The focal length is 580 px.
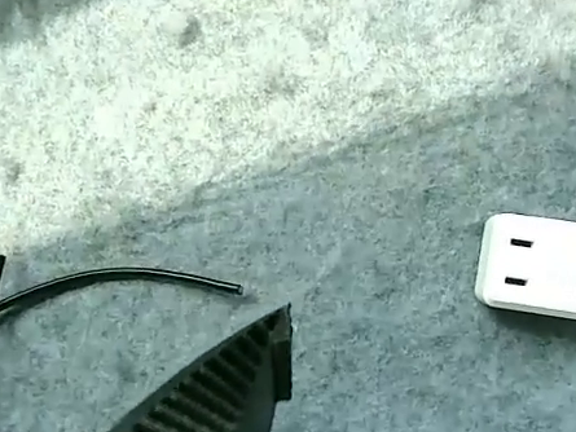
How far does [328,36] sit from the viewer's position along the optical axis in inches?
8.00

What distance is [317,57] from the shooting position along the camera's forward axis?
8.01 inches

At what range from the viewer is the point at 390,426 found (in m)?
0.187

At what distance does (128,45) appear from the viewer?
21.9 cm

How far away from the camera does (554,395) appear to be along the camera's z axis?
0.177 metres

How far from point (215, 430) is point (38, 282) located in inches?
5.86

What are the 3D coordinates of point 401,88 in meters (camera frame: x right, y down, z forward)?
(0.038, -0.043, 0.196)

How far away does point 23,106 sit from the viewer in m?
0.226

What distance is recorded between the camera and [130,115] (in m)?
0.216

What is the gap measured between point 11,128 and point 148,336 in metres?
0.094

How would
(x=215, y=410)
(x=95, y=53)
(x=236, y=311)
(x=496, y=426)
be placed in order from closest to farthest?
1. (x=215, y=410)
2. (x=496, y=426)
3. (x=236, y=311)
4. (x=95, y=53)

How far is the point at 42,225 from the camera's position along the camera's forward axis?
0.220 metres

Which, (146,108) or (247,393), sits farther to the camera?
(146,108)

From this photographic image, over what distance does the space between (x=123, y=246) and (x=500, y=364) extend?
0.443 feet

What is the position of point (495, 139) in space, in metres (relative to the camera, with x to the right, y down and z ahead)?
(0.067, -0.025, 0.187)

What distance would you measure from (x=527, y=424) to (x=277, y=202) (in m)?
0.108

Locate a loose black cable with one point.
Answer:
(104, 278)

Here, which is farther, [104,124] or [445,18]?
[104,124]
